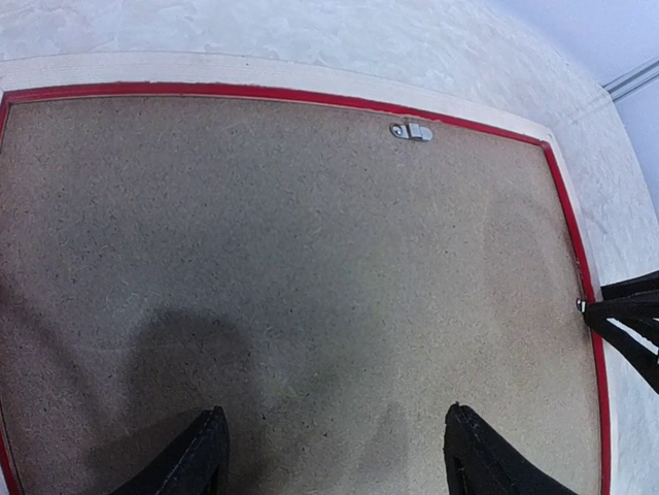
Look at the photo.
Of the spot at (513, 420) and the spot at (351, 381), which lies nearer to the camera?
spot at (351, 381)
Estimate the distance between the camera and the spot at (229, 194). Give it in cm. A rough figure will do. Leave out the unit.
12
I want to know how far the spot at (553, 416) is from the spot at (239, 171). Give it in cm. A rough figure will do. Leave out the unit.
20
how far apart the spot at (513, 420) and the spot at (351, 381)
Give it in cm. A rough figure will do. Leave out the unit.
10
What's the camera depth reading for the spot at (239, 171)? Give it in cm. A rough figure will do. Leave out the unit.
12
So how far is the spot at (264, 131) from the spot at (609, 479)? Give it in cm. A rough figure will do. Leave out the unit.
32
